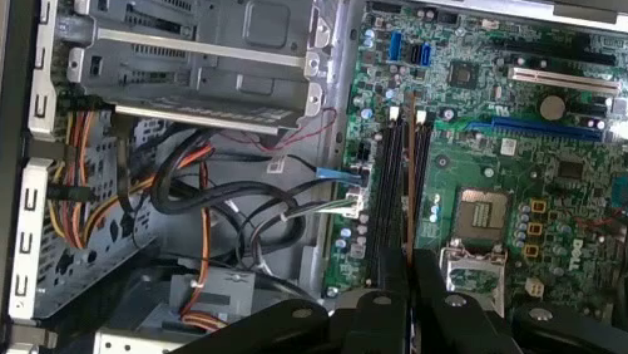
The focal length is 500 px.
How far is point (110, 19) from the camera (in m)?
0.269
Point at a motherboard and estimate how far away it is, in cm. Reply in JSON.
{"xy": [530, 107], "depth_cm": 39.7}
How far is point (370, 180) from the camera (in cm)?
39.3
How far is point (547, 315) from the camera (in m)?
0.107
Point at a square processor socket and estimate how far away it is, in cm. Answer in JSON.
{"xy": [480, 219], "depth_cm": 40.2}
